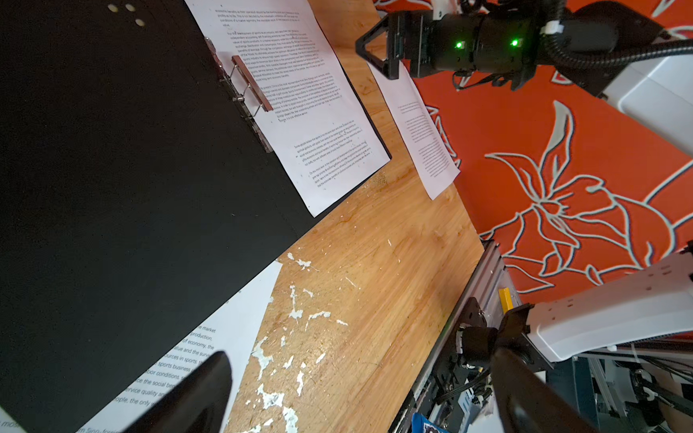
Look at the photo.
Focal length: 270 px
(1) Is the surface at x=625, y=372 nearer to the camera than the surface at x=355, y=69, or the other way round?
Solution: The surface at x=355, y=69
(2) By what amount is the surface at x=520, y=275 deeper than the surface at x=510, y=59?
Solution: 42.7 cm
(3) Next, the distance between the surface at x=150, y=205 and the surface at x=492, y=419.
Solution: 62.7 cm
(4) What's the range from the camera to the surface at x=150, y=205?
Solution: 25.3 cm
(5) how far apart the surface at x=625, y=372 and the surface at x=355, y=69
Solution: 143.9 cm
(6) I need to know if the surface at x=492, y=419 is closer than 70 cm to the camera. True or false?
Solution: True
